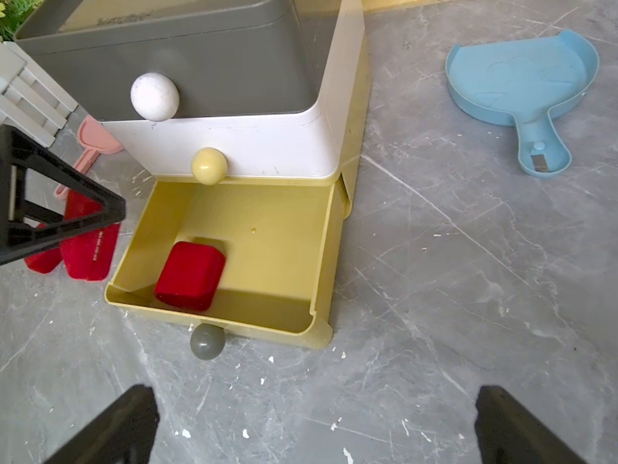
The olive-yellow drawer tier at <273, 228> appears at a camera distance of 35.8 cm.
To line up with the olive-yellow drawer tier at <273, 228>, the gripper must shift left.
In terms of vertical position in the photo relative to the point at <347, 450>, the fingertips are further up.
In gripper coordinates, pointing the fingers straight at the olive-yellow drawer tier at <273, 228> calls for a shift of 3.8 cm to the left and 8.9 cm down.
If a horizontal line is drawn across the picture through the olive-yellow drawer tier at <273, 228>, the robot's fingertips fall below it.
